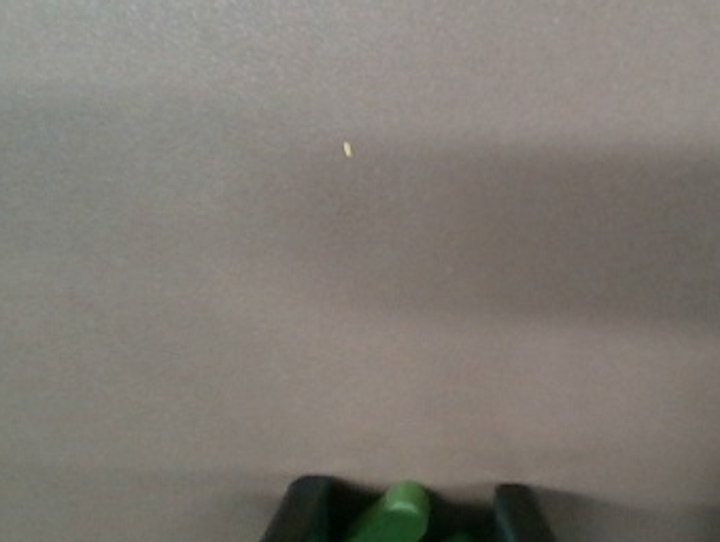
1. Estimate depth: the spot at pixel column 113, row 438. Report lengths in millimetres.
166 mm.
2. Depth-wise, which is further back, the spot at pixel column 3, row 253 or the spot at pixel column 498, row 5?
The spot at pixel column 3, row 253.
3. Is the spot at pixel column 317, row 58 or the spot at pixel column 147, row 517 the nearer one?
The spot at pixel column 317, row 58.
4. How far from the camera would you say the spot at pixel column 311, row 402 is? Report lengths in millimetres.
156 mm.
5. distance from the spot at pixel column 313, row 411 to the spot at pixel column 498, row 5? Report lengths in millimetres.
80 mm.
